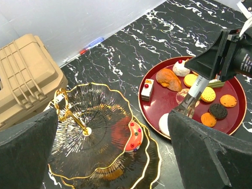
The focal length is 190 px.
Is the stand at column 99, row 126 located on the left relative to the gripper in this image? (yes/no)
Yes
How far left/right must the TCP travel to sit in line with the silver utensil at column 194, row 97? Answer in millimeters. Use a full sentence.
Lining my fingers up with the silver utensil at column 194, row 97 takes a sideways move of 188 millimeters right.
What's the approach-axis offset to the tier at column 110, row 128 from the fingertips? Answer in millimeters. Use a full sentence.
The remaining forward travel before the fingers are even with the tier at column 110, row 128 is 64 millimeters.
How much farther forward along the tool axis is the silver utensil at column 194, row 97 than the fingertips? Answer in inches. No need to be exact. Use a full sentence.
The remaining forward travel before the fingers are even with the silver utensil at column 194, row 97 is 7 inches.
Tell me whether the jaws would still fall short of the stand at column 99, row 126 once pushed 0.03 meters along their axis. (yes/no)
Yes
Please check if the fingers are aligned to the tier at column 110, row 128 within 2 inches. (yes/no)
No
